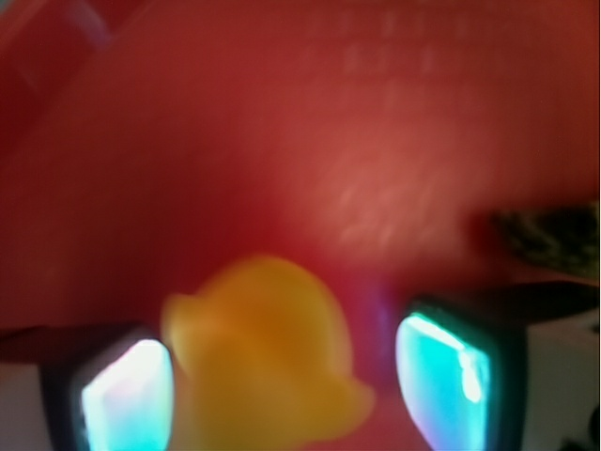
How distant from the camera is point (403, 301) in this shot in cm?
7.4

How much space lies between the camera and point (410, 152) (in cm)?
7.4

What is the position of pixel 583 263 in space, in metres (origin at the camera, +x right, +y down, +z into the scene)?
(0.075, 0.008, 0.070)

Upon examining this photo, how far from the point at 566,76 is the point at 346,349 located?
0.09 metres

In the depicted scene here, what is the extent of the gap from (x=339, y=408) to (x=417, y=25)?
0.320 ft

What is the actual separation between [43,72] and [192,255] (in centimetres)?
5.9

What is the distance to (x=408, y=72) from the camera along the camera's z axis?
7.4cm

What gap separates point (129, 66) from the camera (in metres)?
0.08

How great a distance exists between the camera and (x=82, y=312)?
0.08m

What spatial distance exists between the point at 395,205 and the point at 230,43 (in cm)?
5.7

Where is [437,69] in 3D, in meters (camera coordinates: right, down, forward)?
(0.038, -0.040, 0.074)

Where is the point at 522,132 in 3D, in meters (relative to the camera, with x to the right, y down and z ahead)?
(0.060, -0.024, 0.073)

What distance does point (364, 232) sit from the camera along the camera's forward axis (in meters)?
0.07

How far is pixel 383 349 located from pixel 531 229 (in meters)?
0.05

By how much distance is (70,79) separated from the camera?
0.08 metres

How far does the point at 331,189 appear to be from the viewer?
75mm

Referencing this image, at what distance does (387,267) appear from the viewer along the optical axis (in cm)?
7.5
